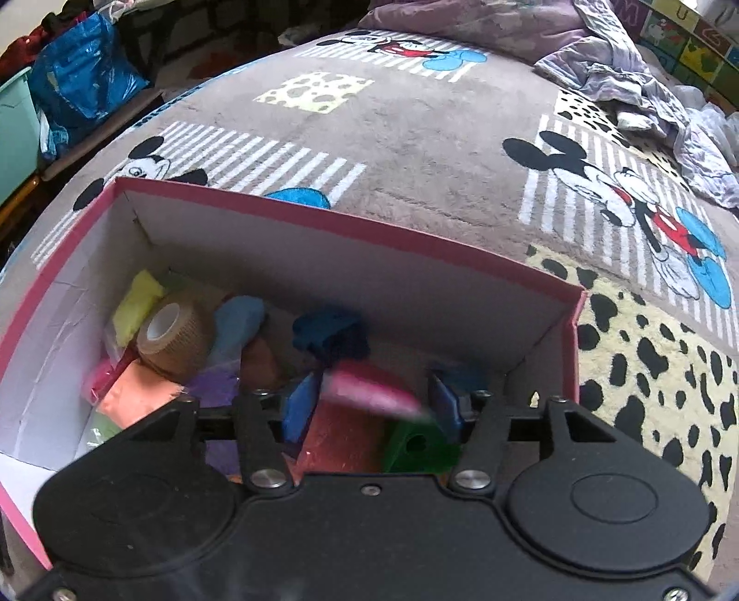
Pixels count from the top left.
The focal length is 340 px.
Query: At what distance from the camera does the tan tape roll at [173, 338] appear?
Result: It's about 0.161m away.
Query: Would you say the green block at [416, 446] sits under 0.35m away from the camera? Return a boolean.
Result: True
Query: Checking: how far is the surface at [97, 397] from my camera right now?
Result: About 0.158m.
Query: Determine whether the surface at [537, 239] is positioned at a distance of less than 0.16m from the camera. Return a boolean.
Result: False
